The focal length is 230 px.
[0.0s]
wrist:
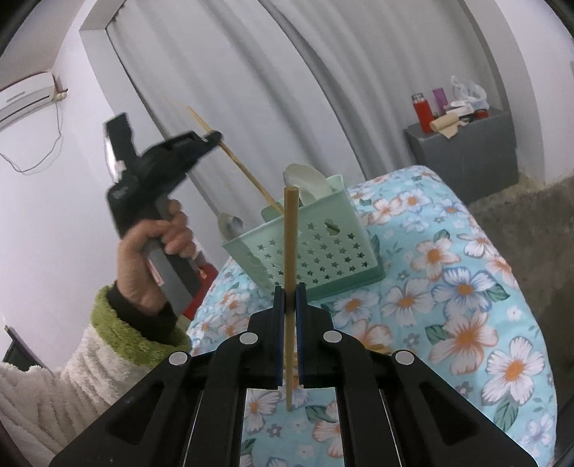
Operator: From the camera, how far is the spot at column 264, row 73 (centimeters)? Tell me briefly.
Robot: 102.4 cm or so.
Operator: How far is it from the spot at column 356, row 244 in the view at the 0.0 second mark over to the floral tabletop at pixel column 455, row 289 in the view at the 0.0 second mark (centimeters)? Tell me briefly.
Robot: I'd say 13.4 cm.
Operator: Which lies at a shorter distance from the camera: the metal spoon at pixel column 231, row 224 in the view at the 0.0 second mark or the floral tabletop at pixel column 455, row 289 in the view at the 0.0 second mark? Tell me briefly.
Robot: The floral tabletop.
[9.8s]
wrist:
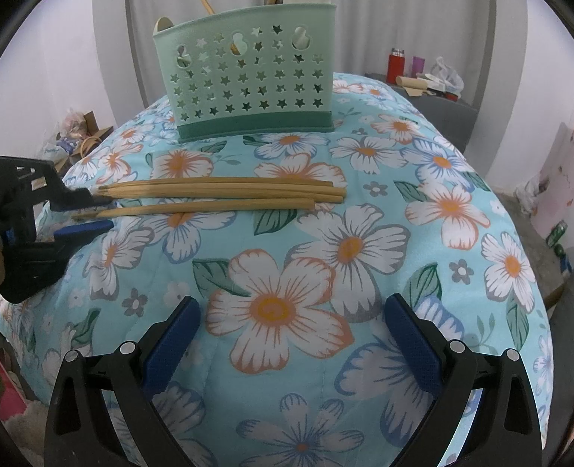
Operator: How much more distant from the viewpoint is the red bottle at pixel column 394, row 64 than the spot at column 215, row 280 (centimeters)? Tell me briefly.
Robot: Looks like 64.3 cm.
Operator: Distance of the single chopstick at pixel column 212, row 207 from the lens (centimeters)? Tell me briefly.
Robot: Its depth is about 14.9 cm.
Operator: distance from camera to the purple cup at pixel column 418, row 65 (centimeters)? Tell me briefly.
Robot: It's about 81.3 cm away.
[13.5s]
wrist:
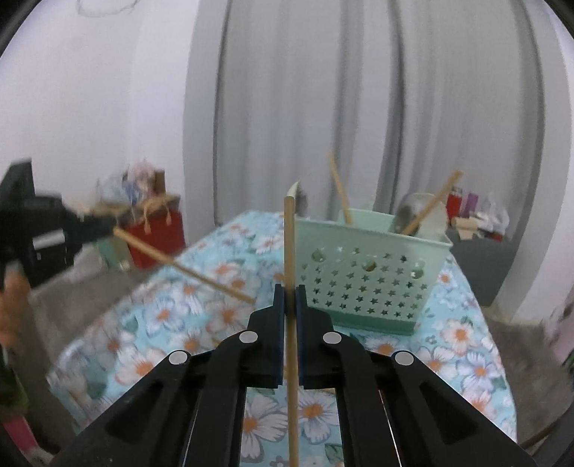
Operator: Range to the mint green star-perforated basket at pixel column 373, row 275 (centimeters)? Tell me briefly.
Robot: Looks like 24.2 cm.
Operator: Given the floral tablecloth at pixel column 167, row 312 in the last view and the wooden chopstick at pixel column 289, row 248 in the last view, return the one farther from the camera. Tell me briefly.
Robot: The floral tablecloth.
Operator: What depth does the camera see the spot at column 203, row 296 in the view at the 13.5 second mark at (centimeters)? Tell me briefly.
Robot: I'd estimate 28.7 cm.
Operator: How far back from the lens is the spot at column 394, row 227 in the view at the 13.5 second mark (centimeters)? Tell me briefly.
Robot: Approximately 24.7 cm.
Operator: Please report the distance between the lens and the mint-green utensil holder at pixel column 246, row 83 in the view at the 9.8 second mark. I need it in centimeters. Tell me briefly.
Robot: Estimated at 19.4 cm.
